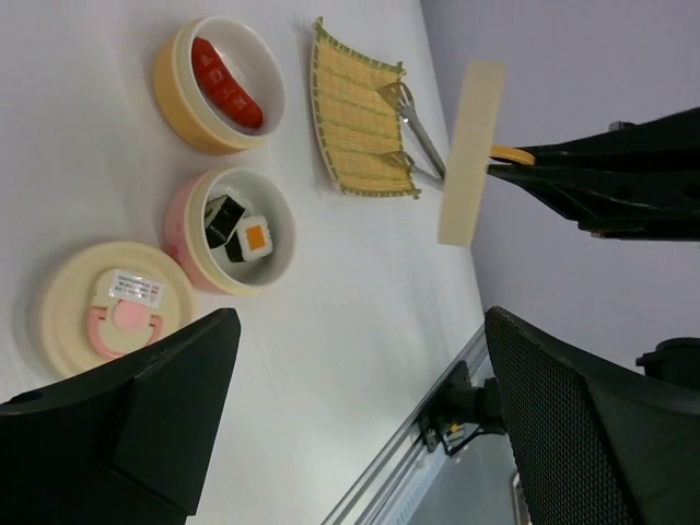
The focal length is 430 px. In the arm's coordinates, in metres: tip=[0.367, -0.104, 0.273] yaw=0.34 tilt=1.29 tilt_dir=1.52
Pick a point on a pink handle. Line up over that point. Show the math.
Pink handle: at (95, 314)
Going straight down, the gripper lands at: (83, 338)
Offset right in the picture ≈ 0.005 m
Offset up in the picture ≈ 0.017 m
Picture right, in the arm's axes = (cos(yaw), sin(yaw)) = (cos(0.34), sin(0.34)) = (0.943, 0.333)
Picture up, in the arm's axes = (-sin(yaw), cos(yaw)) = (-0.333, 0.943)
Move = offset right * picture right + offset up * picture up = 0.005 * (0.943, 0.333) + 0.017 * (-0.333, 0.943) = (-0.001, 0.018) m
Goal = tip + move = (0.367, -0.104) + (-0.001, 0.018) = (0.366, -0.086) m
Length of the move = sqrt((-0.001)^2 + 0.018^2) = 0.018 m
Lined up before the move (within 0.02 m)? 0.018 < 0.02, so yes
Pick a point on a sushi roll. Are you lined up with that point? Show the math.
Sushi roll: at (224, 212)
Going straight down, the gripper lands at: (83, 338)
Offset right in the picture ≈ 0.079 m
Offset up in the picture ≈ 0.106 m
Picture right, in the arm's axes = (cos(yaw), sin(yaw)) = (cos(0.34), sin(0.34)) = (0.943, 0.333)
Picture up, in the arm's axes = (-sin(yaw), cos(yaw)) = (-0.333, 0.943)
Move = offset right * picture right + offset up * picture up = 0.079 * (0.943, 0.333) + 0.106 * (-0.333, 0.943) = (0.039, 0.126) m
Goal = tip + move = (0.367, -0.104) + (0.039, 0.126) = (0.406, 0.022) m
Length of the move = sqrt(0.039^2 + 0.126^2) = 0.132 m
Lined up (within 0.02 m)? 0.132 >= 0.02, so no
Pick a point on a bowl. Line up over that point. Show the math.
Bowl: at (188, 109)
Going straight down, the gripper lands at: (83, 338)
Offset right in the picture ≈ 0.043 m
Offset up in the picture ≈ 0.186 m
Picture right, in the arm's axes = (cos(yaw), sin(yaw)) = (cos(0.34), sin(0.34)) = (0.943, 0.333)
Picture up, in the arm's axes = (-sin(yaw), cos(yaw)) = (-0.333, 0.943)
Move = offset right * picture right + offset up * picture up = 0.043 * (0.943, 0.333) + 0.186 * (-0.333, 0.943) = (-0.021, 0.190) m
Goal = tip + move = (0.367, -0.104) + (-0.021, 0.190) = (0.346, 0.086) m
Length of the move = sqrt((-0.021)^2 + 0.190^2) = 0.191 m
Lined up before the move (within 0.02 m)? 0.191 >= 0.02, so no
